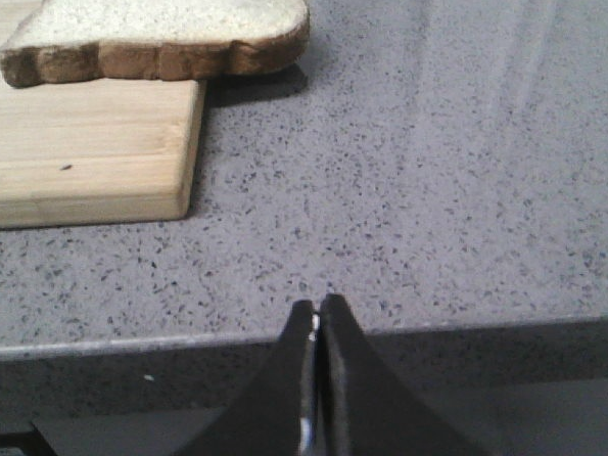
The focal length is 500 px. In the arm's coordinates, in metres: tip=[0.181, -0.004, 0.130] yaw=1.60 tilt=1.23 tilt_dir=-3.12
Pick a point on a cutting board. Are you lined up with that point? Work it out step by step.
Cutting board: pixel (100, 149)
Going straight down, the gripper lands at: (329, 401)
Offset right in the image ~ -0.084 m
Offset up in the image ~ 0.093 m
Image right, in the arm's axes = (cos(yaw), sin(yaw)) = (cos(1.60), sin(1.60)) = (-0.029, 1.000)
Image up, in the arm's axes = (-sin(yaw), cos(yaw)) = (-1.000, -0.029)
Move = offset right * image right + offset up * image up = -0.084 * (-0.029, 1.000) + 0.093 * (-1.000, -0.029) = (-0.091, -0.087) m
Goal = tip + move = (0.181, -0.004) + (-0.091, -0.087) = (0.090, -0.091) m
Distance to move = sqrt((-0.091)**2 + (-0.087)**2) = 0.126 m
Lined up (within 0.02 m)? 0.126 >= 0.02, so no
